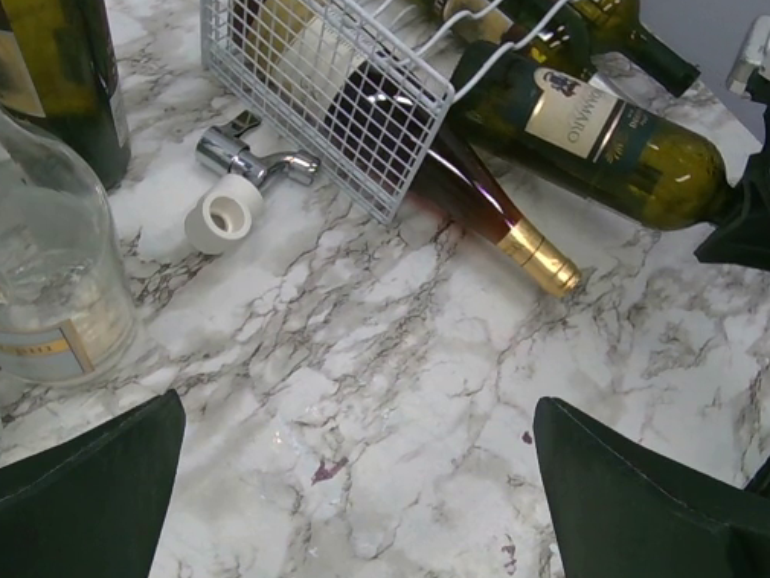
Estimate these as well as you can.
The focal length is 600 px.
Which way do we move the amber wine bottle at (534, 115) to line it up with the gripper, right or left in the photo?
left

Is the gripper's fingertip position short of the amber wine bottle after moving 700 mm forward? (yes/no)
No

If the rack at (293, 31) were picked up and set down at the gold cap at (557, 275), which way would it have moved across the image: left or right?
right

